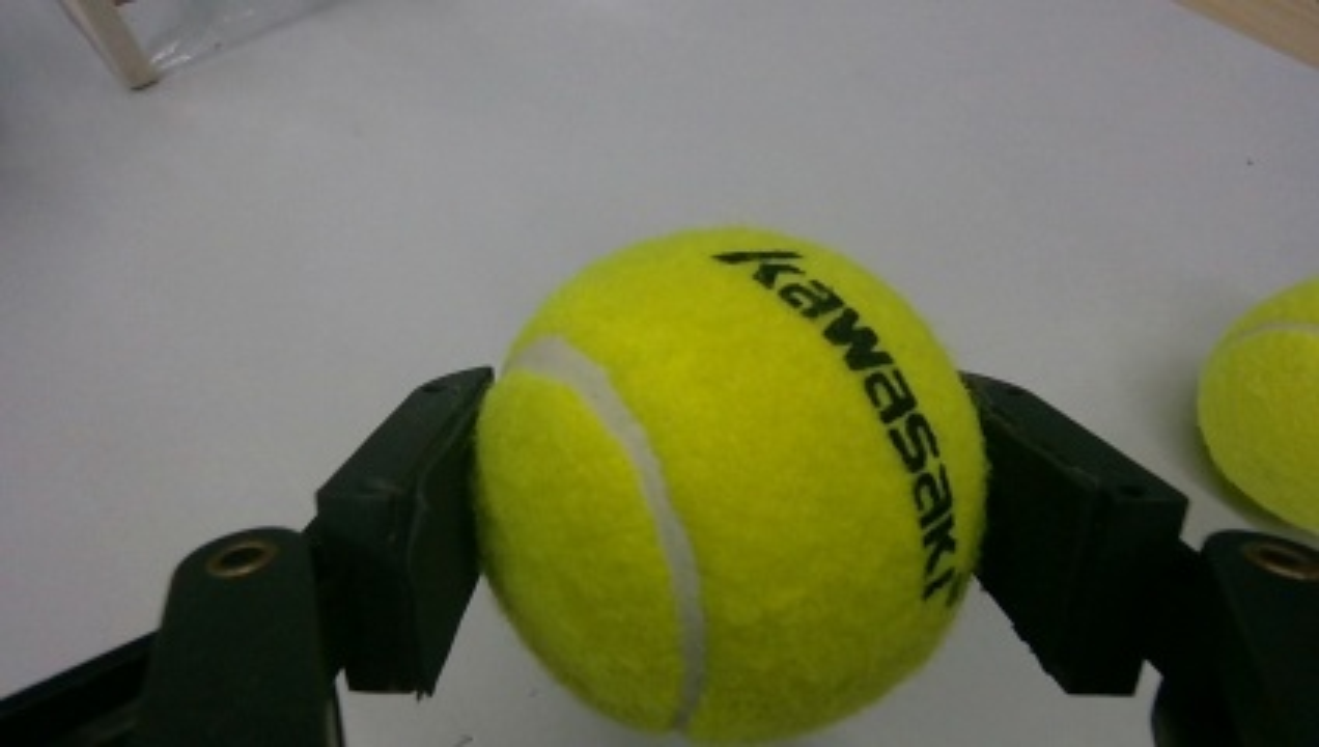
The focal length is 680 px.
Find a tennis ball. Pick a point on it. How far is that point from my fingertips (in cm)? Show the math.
Where the fingertips would meet: at (711, 412), depth ≈ 11.2 cm
Tennis ball: at (729, 449), depth ≈ 5.3 cm
Ahead = object depth - fingertip depth = 5.3 - 11.2 = -5.9 cm
Right of the fingertips ≈ -0.3 cm
Down from the fingertips ≈ -0.1 cm
Distance = √(ahead² + right² + down²) = √((-5.9)² + (-0.3)² + (-0.1)²) = 5.9 cm
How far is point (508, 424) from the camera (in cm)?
6.4
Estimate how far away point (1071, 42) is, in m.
0.269
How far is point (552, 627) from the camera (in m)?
0.063
